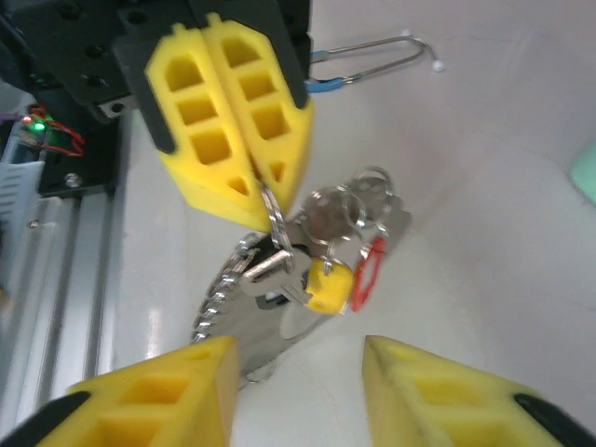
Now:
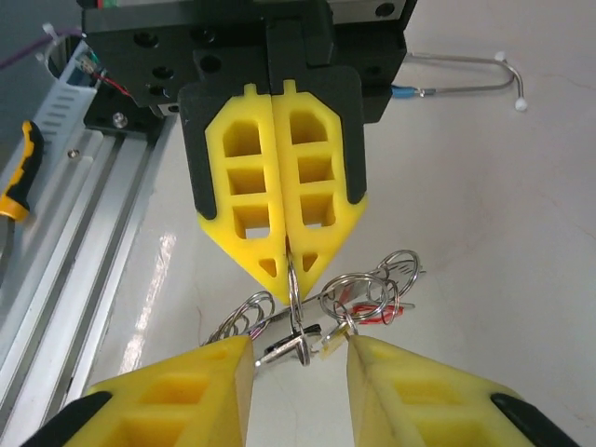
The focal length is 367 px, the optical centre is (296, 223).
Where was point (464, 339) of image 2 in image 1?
[464, 274]
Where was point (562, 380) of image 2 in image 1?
[563, 281]
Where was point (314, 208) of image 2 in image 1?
[278, 125]
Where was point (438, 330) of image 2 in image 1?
[437, 274]
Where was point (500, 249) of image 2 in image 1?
[466, 187]
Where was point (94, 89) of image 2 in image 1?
[40, 161]
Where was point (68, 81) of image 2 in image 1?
[11, 161]
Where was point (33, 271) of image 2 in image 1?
[21, 347]
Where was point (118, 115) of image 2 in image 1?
[70, 176]
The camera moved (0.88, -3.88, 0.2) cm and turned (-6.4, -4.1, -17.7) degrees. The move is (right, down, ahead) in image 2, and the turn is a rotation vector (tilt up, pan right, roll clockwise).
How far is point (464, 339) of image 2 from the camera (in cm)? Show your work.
Match in image 1: (464, 274)
Lens distortion: small
Without the rotation = (464, 274) rotated by (6.4, 4.1, 17.7) degrees = (475, 288)
Disparity in y = 288 - 339 = -51 px
Pixels from centre = 288 - 223 = 65 px
Depth = (focal length × move down - pixels from centre × move ahead) / disparity = (367 × (-3.88) - 65 × 0.2) / (-51) = (-1423.96 - 13) / (-51) = -1436.96 / (-51) = 28.2 cm
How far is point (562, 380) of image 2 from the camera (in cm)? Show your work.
Match in image 1: (563, 281)
Lens distortion: small
Without the rotation = (563, 281) rotated by (6.4, 4.1, 17.7) degrees = (572, 327)
Disparity in y = 327 - 380 = -53 px
Pixels from centre = 327 - 223 = 104 px
Depth = (focal length × move down - pixels from centre × move ahead) / disparity = (367 × (-3.88) - 104 × 0.2) / (-53) = (-1423.96 - 20.8) / (-53) = -1444.76 / (-53) = 27.3 cm
